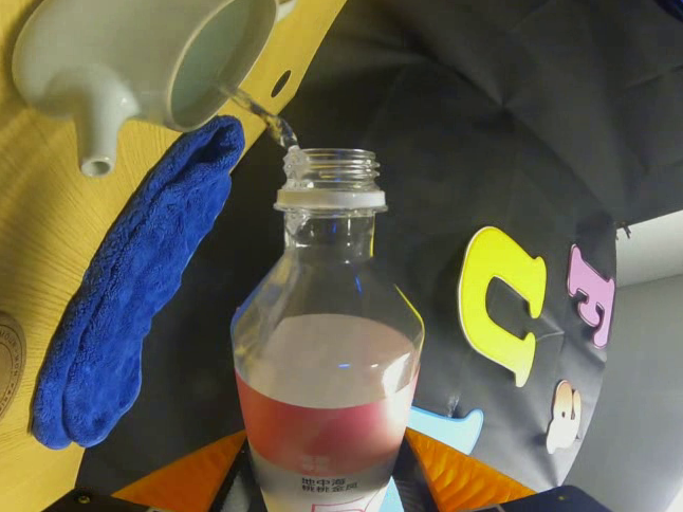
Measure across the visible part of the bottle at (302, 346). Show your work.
Physical span ≈ 4.9 cm
Edge pixels: (234, 346), (421, 346)
Span in pixels = 421 − 234 = 187 px
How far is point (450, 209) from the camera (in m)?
0.647
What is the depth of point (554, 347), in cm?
67.8
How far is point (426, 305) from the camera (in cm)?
55.7
